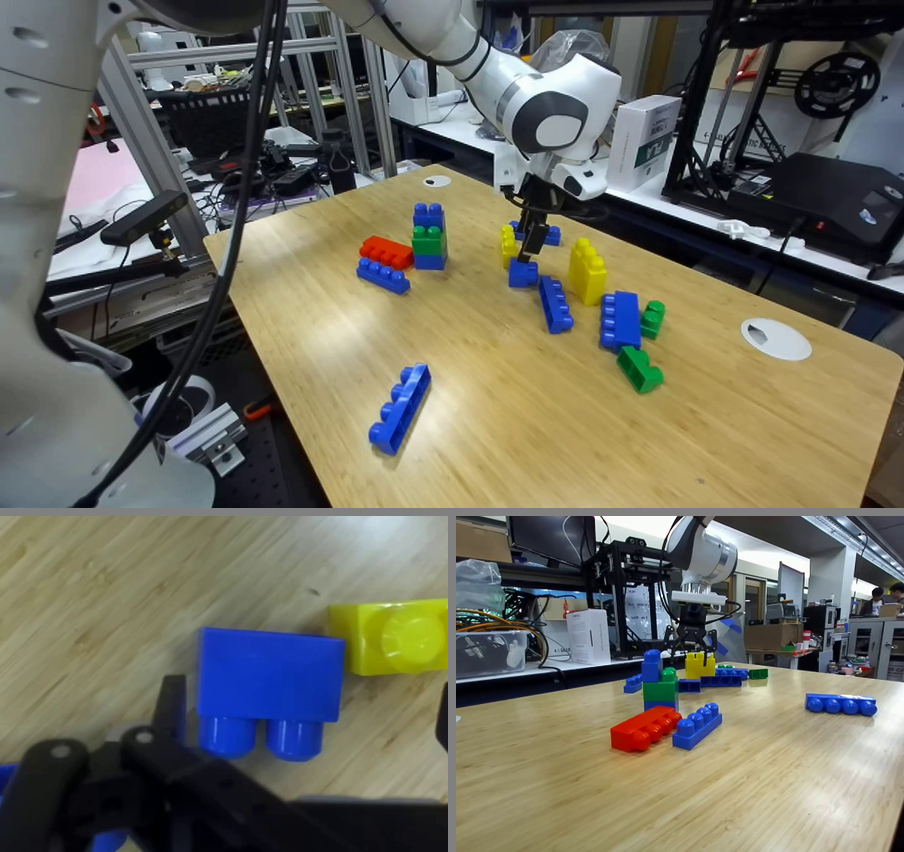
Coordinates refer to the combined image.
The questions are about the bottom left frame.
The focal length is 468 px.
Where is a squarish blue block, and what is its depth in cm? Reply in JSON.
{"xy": [272, 677], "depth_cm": 20.4}
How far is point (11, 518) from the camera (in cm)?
21.3
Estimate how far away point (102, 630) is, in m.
0.223
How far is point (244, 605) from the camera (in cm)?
23.2
